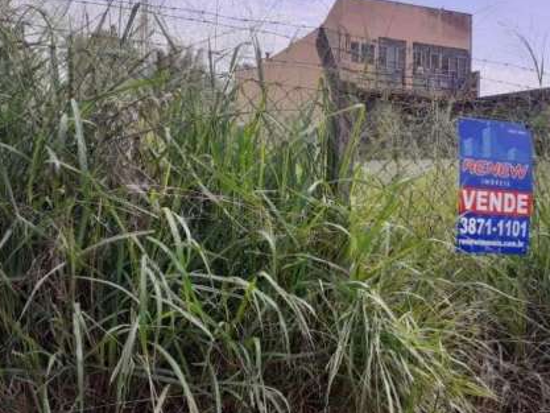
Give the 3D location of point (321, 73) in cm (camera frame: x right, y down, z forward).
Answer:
(21, -61, 340)

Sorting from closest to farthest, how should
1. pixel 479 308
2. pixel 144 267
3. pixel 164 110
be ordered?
pixel 144 267 < pixel 164 110 < pixel 479 308

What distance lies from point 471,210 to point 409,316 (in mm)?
952

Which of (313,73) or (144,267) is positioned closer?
(144,267)

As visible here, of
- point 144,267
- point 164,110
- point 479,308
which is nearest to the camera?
point 144,267

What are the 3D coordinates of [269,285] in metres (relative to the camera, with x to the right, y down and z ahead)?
(-0.02, 0.30, 2.88)

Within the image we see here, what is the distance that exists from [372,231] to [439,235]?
86cm

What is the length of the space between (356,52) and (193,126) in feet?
3.43

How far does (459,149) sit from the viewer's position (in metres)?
3.77

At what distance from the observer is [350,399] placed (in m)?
2.90

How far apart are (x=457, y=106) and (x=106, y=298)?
108 inches

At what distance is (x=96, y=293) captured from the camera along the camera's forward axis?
108 inches

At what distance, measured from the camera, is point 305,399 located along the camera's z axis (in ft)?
9.65

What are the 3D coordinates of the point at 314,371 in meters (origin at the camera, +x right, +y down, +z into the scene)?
(0.15, 0.64, 2.89)

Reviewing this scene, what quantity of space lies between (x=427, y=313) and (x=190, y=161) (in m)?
1.23

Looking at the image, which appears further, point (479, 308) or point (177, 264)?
point (479, 308)

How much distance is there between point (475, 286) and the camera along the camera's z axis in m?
3.68

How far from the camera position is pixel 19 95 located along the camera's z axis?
2808 millimetres

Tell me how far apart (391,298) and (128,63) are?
4.73ft

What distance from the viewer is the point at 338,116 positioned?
3.21m

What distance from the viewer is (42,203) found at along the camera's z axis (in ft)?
8.93

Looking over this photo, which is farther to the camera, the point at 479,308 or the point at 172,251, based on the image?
the point at 479,308

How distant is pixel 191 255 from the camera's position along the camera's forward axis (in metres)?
2.87
